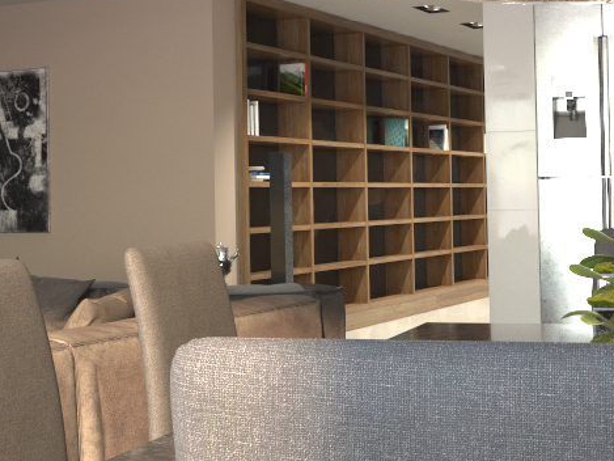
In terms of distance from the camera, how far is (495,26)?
738 cm

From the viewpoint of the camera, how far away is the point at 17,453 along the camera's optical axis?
5.82 ft

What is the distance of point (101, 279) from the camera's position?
319 inches

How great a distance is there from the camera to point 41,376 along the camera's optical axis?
1.86 meters

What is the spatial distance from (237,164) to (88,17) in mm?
1496

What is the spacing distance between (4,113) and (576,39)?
4.11m

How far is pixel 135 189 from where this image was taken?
7950 millimetres

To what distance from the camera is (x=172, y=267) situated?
234 centimetres

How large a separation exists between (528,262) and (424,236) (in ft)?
12.7

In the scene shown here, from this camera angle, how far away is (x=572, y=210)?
7.24m

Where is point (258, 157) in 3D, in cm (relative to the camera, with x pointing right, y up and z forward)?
(-35, 54, 855)

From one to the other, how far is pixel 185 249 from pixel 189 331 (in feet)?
0.61

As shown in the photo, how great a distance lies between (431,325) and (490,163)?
4.94 m

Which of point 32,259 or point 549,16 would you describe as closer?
point 549,16

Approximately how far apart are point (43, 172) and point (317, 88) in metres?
2.32

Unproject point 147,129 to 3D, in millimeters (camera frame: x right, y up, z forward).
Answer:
(-1074, 691, 7885)

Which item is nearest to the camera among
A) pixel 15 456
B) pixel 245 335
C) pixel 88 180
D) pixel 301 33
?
pixel 15 456

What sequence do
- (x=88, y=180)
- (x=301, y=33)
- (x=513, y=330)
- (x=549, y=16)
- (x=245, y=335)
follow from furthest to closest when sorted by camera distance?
(x=301, y=33), (x=88, y=180), (x=549, y=16), (x=245, y=335), (x=513, y=330)

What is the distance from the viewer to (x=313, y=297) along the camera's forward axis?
4605 mm

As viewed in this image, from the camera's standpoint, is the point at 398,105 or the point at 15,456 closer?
the point at 15,456

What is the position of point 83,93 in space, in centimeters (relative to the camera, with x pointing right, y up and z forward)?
(-155, 96, 815)

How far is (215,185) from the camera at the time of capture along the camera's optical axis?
763cm

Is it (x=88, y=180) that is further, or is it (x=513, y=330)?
(x=88, y=180)
